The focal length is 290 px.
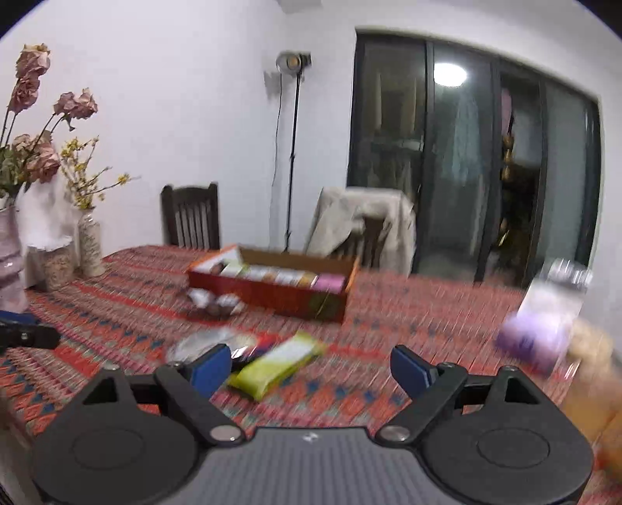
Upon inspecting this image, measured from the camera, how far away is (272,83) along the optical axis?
1694 mm

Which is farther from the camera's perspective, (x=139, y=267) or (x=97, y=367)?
(x=139, y=267)

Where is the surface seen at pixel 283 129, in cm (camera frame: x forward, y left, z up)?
(183.3, 20.6, 106.4)

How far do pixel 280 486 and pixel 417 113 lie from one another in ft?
7.882

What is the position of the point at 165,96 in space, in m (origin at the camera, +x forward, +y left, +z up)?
(0.881, 0.593, 0.745)

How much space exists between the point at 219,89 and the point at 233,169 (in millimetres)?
479

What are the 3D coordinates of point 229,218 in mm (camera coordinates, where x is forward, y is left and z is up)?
(1576, 472, 356)

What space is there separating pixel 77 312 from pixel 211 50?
1.358 meters

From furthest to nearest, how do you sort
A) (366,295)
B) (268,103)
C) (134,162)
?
1. (268,103)
2. (134,162)
3. (366,295)

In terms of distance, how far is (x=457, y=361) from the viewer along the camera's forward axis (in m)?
0.412

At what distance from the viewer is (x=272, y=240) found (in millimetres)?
2105

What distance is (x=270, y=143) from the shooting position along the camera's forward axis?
1.836 meters

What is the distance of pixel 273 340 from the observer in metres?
0.450

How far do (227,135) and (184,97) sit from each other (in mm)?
407

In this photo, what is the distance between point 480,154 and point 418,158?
54.2cm

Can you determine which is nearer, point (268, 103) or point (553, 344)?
point (553, 344)

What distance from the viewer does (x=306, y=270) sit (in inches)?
28.61

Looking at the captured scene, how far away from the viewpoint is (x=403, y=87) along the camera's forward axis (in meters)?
1.800

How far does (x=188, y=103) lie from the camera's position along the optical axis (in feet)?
3.354

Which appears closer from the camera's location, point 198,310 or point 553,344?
point 553,344

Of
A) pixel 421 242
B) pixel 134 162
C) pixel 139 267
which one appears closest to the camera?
pixel 139 267

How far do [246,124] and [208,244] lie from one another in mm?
779

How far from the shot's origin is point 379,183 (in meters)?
2.125
